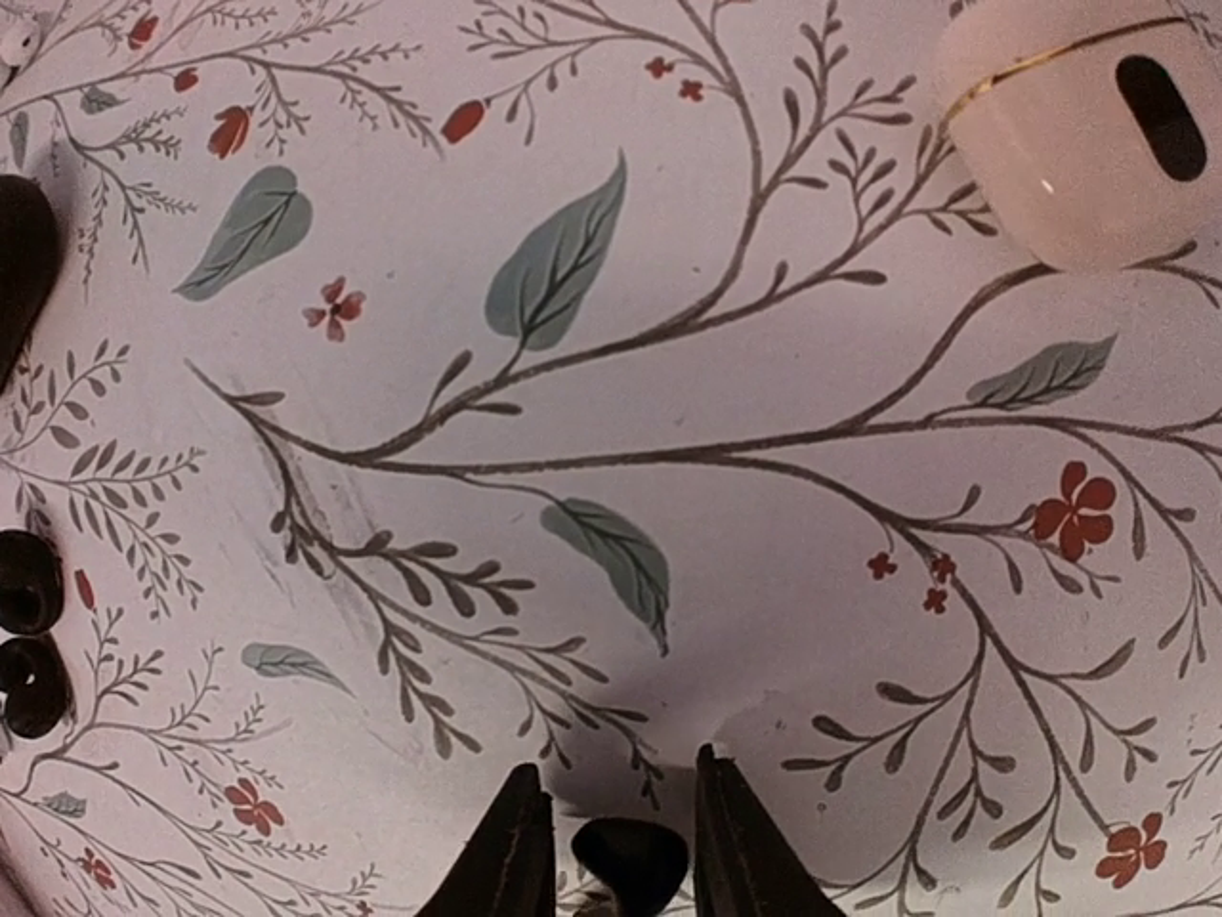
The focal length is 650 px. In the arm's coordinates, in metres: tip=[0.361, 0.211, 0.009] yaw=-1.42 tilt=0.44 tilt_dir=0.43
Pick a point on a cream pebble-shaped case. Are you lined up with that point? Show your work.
Cream pebble-shaped case: pixel (1079, 104)
Going straight down, the gripper lands at: (623, 779)
Error right in the picture ≈ 0.065 m
Error up in the picture ≈ 0.096 m
Picture right, in the arm's axes = (cos(yaw), sin(yaw)) = (cos(-1.42), sin(-1.42)) = (0.150, -0.989)
Picture up, in the arm's axes = (-sin(yaw), cos(yaw)) = (0.989, 0.150)
Move = error right × picture right + error up × picture up = 0.065 × (0.150, -0.989) + 0.096 × (0.989, 0.150) = (0.105, -0.050) m
New position = tip + move = (0.361, 0.211) + (0.105, -0.050) = (0.466, 0.161) m
Length of the move = √(0.105² + (-0.050)²) = 0.116 m
Lined up (within 0.02 m)? 0.116 ≥ 0.02, so no
